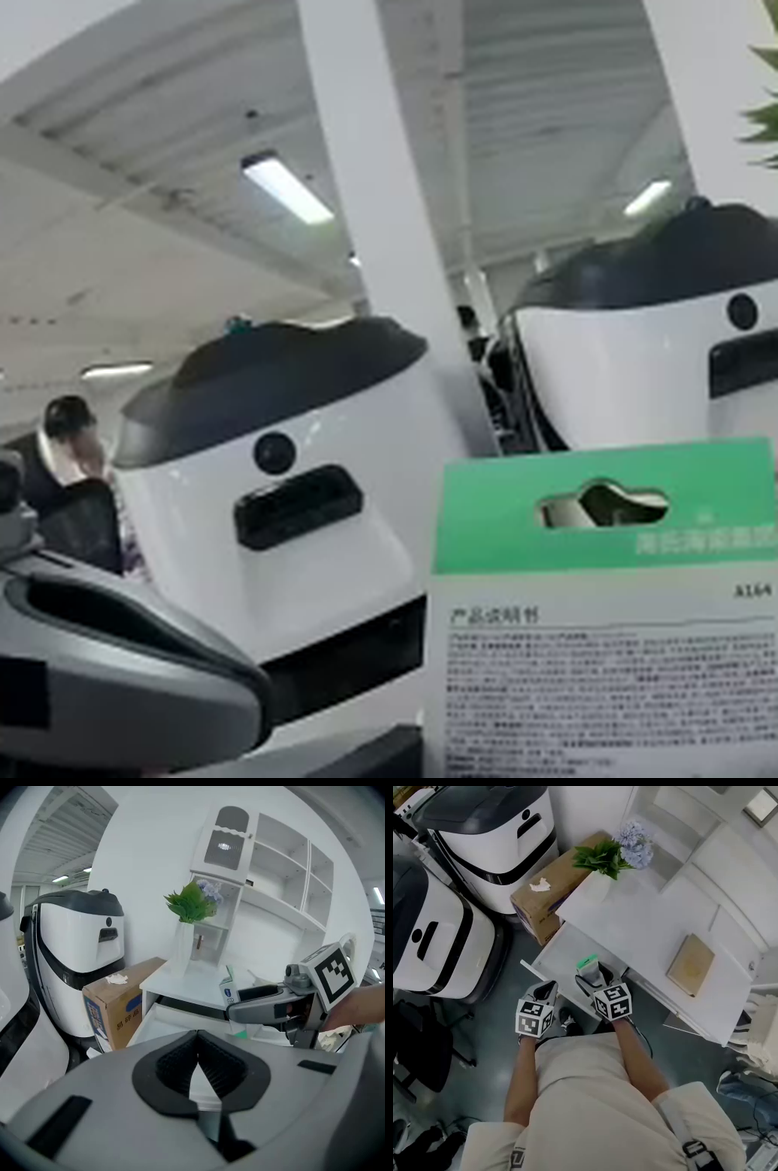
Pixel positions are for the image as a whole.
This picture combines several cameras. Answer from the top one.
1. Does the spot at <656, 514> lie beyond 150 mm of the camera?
No
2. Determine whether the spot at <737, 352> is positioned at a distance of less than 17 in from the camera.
No
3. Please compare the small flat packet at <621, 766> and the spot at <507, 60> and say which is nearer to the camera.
The small flat packet at <621, 766>
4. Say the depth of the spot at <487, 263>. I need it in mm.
3654 mm
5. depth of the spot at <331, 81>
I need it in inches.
57.4 in
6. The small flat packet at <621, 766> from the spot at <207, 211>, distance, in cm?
394.3 cm
